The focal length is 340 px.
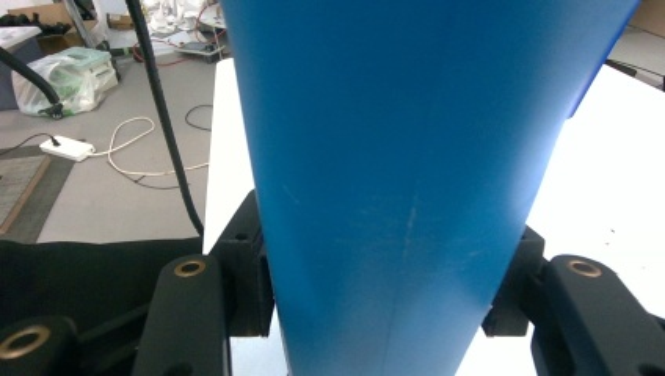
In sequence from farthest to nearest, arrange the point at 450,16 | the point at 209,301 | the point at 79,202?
the point at 79,202 > the point at 209,301 > the point at 450,16

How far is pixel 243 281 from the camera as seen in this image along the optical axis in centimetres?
7.7

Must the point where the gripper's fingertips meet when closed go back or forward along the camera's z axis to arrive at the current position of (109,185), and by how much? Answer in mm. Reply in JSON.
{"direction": "forward", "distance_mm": 1406}

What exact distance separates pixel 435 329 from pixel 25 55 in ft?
9.994

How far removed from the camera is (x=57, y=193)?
1513 mm

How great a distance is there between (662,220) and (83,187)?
187.1 cm

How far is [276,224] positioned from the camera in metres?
0.062

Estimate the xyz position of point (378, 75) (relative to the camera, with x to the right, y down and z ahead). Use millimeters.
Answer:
(6, -13, 41)

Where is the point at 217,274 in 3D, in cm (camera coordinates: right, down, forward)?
(-2.3, 1.8, 6.9)

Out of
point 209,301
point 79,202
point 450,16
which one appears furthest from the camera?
point 79,202

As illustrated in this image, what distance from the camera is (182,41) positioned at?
292.4 cm

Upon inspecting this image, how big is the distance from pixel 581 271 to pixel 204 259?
0.256ft

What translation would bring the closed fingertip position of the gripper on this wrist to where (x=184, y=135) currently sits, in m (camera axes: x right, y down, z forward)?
(-0.770, -0.276, 1.640)

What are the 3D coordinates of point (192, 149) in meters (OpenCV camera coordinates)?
(-0.679, -0.185, 1.652)

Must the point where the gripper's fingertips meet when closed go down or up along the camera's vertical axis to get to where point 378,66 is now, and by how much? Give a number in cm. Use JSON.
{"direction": "up", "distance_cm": 2.1}

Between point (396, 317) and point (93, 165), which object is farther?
point (93, 165)

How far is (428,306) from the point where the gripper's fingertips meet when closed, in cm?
5.0

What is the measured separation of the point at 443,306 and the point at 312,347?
32 millimetres

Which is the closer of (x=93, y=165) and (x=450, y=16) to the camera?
(x=450, y=16)

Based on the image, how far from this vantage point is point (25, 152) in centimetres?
178.2

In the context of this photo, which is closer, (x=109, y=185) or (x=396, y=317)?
(x=396, y=317)

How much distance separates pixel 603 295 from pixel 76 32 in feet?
11.913

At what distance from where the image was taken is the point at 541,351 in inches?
2.73

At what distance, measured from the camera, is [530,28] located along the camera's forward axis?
3.8 centimetres

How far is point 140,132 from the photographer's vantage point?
6.058 ft

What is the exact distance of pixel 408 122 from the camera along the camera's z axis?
0.044 meters

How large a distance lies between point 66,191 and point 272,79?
6.180ft
